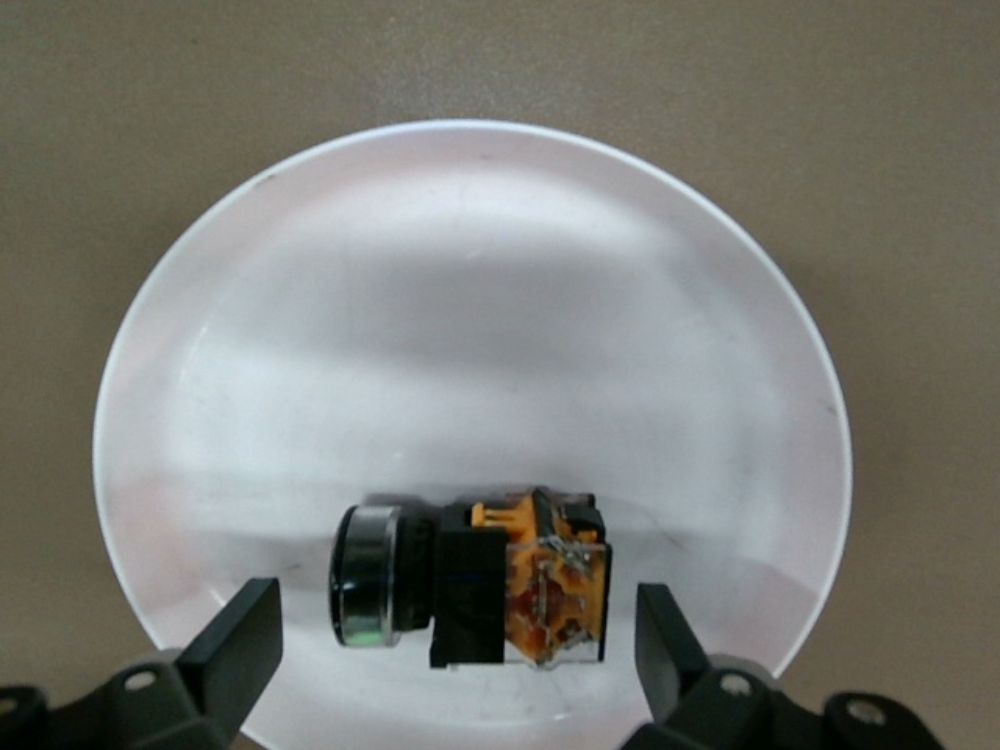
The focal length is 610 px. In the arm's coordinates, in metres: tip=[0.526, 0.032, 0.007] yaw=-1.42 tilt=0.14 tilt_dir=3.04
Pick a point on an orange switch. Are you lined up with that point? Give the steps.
Orange switch: pixel (525, 602)
Spot straight below the gripper: (464, 597)
Gap right in the picture ≈ 0.017 m
Gap up in the picture ≈ 0.010 m
Picture right, in the arm's axes = (cos(yaw), sin(yaw)) = (cos(-1.42), sin(-1.42)) = (0.150, -0.989)
Picture up, in the arm's axes = (-sin(yaw), cos(yaw)) = (0.989, 0.150)
Move = gap right * picture right + gap up * picture up = 0.017 * (0.150, -0.989) + 0.010 * (0.989, 0.150) = (0.012, -0.015) m
Target = tip + move = (0.526, 0.032) + (0.012, -0.015) = (0.538, 0.017) m
Distance to move = sqrt(0.012^2 + (-0.015)^2) = 0.019 m
Lined up (within 0.02 m)? 0.019 < 0.02, so yes
